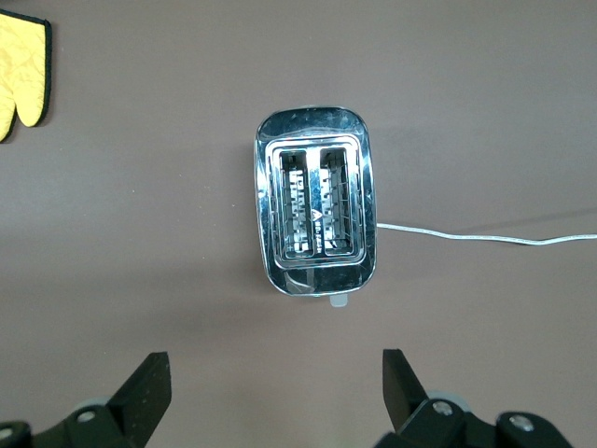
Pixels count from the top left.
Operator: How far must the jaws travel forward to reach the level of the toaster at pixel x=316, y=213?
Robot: 0.319 m.
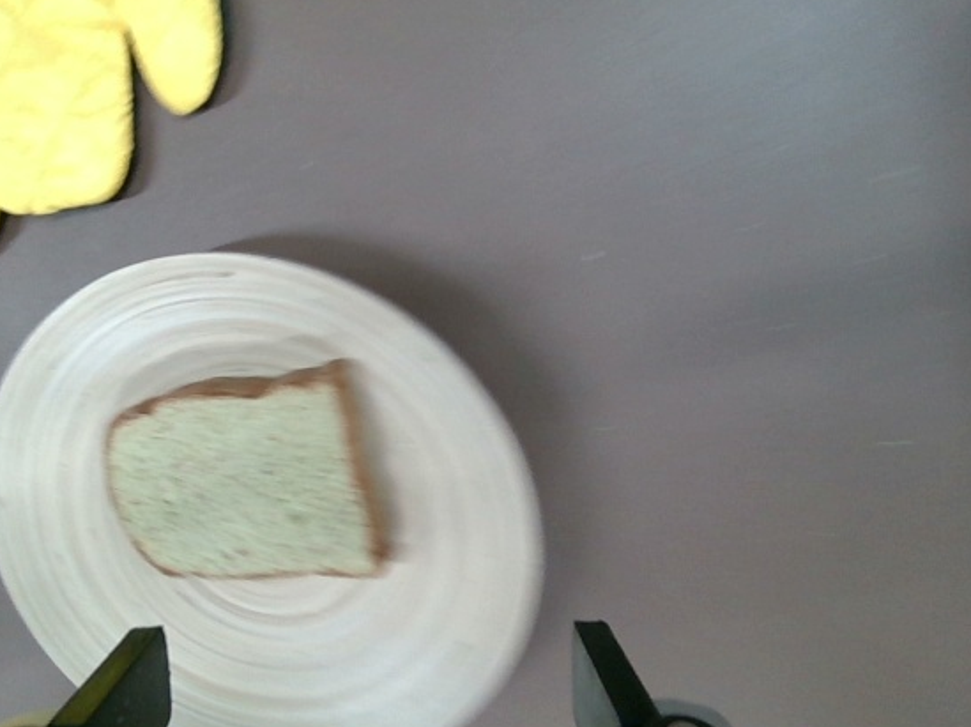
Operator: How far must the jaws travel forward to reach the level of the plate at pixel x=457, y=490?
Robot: 0.174 m.
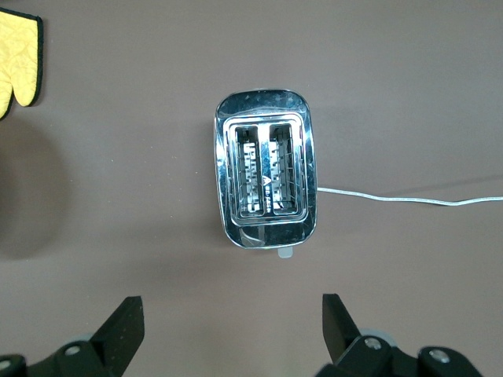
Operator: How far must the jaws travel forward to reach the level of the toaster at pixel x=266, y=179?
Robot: 0.318 m.
